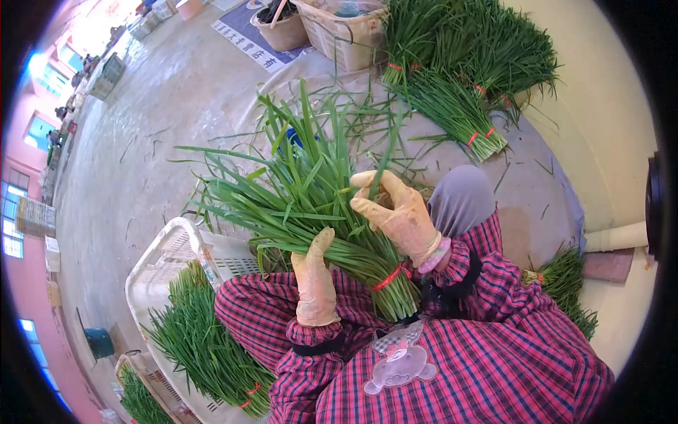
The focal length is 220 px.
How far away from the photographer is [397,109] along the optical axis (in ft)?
2.629

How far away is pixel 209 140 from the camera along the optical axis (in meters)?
0.928

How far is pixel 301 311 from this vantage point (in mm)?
274

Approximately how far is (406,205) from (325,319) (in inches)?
7.50

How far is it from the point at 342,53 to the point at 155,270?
1099 mm

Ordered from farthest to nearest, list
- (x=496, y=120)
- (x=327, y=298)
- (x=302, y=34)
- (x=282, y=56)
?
(x=282, y=56) → (x=302, y=34) → (x=496, y=120) → (x=327, y=298)

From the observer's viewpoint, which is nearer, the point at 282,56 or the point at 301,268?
the point at 301,268

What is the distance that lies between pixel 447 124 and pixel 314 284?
80.9 cm

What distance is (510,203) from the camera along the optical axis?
67.6cm

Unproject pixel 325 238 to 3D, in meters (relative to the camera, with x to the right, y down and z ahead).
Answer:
(-0.009, 0.043, 0.299)

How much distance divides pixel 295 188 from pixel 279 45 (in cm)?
113.4

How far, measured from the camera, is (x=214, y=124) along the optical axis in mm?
945

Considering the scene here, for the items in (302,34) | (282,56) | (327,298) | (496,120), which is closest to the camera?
(327,298)

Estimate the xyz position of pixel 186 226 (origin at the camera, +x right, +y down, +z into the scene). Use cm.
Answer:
(-35.0, 4.6, 44.0)

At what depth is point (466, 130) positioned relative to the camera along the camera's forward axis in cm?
70.1

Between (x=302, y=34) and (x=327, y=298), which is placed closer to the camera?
(x=327, y=298)

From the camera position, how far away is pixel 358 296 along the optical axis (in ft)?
1.376

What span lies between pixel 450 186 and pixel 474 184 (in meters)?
0.045

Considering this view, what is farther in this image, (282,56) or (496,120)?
(282,56)

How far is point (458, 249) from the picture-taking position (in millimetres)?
255

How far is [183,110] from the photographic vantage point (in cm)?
100.2

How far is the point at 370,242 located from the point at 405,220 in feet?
0.384

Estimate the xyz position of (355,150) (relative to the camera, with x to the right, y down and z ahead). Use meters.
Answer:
(0.085, -0.205, 0.776)
